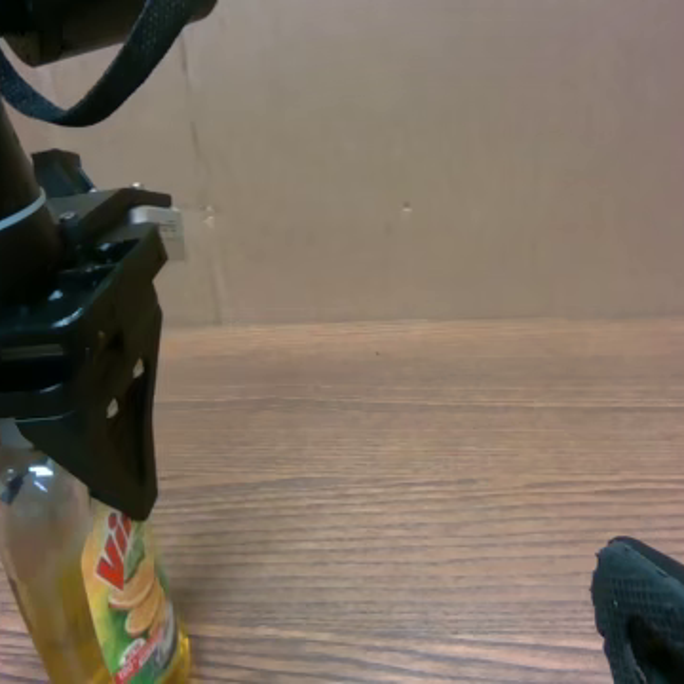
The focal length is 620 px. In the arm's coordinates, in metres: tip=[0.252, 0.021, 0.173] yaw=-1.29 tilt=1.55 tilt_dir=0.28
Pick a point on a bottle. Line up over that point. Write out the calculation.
Bottle: pixel (75, 550)
Spot straight below the gripper: below the picture
Gap right in the picture ~ -0.082 m
Gap up in the picture ~ 0.085 m
Picture right, in the arm's axes = (cos(yaw), sin(yaw)) = (cos(-1.29), sin(-1.29)) = (0.277, -0.961)
Picture up, in the arm's axes = (-sin(yaw), cos(yaw)) = (0.961, 0.277)
Move = gap right * picture right + gap up * picture up = -0.082 * (0.277, -0.961) + 0.085 * (0.961, 0.277) = (0.059, 0.102) m
Target = tip + move = (0.252, 0.021) + (0.059, 0.102) = (0.311, 0.123) m
Distance to move = sqrt(0.059**2 + 0.102**2) = 0.118 m
Already lined up (within 0.02 m)? 0.118 >= 0.02, so no
